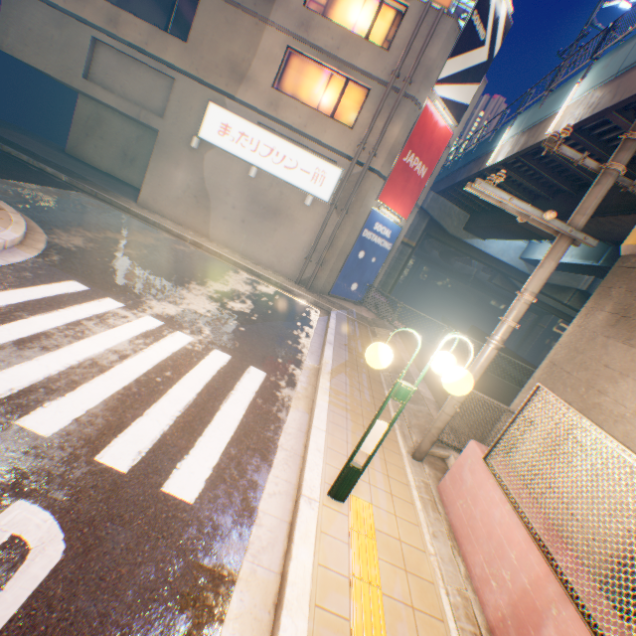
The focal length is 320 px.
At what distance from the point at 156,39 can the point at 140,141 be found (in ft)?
21.1

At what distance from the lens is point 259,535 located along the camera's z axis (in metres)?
3.18

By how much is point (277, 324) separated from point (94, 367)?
5194mm

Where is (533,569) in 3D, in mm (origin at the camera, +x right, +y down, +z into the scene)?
(2020, 2366, 2986)

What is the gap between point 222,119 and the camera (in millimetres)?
13188

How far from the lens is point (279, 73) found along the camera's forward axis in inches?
509

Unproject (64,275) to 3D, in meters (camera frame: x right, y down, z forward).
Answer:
(-4.84, -0.81, 6.07)

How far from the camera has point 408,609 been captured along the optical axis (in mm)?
2973

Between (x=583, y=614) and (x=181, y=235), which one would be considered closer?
(x=583, y=614)

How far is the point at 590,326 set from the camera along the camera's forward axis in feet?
17.9

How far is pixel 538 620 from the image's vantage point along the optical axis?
2752 millimetres

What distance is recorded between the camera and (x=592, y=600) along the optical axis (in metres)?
2.67

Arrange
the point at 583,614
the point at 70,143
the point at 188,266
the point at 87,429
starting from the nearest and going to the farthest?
1. the point at 583,614
2. the point at 87,429
3. the point at 188,266
4. the point at 70,143

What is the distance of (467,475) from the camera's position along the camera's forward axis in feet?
14.4

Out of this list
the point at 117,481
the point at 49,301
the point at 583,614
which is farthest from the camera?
the point at 49,301

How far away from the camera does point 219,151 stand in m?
13.7

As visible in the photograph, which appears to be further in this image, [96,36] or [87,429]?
[96,36]

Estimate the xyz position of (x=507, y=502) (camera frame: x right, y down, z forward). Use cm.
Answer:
(213, 208, 359)

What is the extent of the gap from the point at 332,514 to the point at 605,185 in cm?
537

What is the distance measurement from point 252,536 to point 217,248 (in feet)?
39.8

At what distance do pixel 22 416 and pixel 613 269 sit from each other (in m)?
8.69

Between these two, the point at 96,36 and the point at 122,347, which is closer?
the point at 122,347

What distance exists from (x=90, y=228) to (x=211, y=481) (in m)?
9.05
